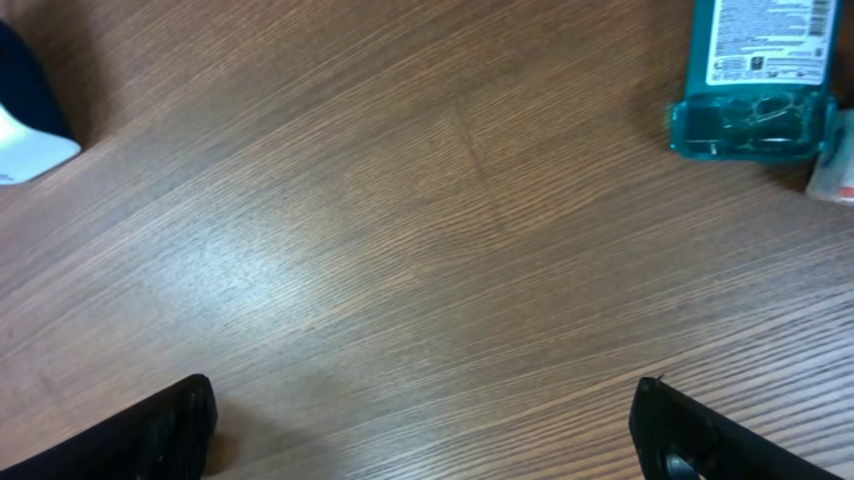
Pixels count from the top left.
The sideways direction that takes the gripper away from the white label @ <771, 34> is left.
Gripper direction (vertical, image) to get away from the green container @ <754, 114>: down.
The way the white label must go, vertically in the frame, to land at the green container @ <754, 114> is down.
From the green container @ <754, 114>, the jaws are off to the left as seen in the photo.
